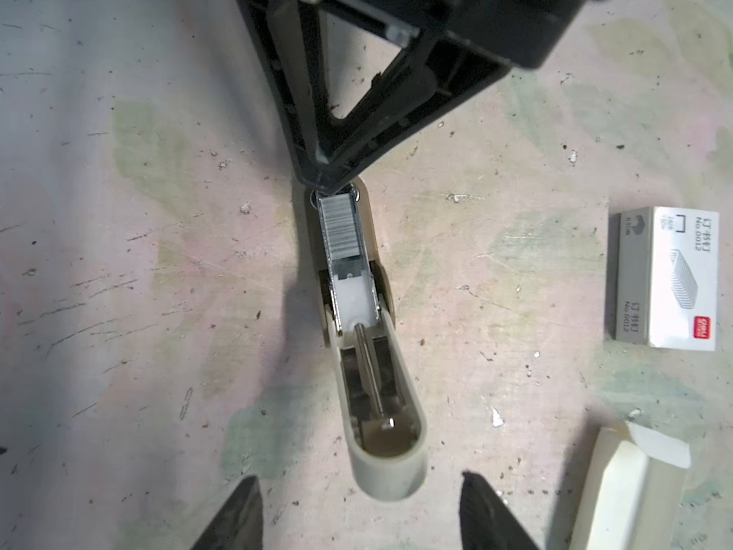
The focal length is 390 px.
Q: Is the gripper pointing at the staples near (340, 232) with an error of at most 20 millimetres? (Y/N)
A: N.
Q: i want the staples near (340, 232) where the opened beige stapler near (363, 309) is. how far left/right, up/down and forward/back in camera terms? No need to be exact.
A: Right by 9 millimetres / down by 27 millimetres / back by 2 millimetres.
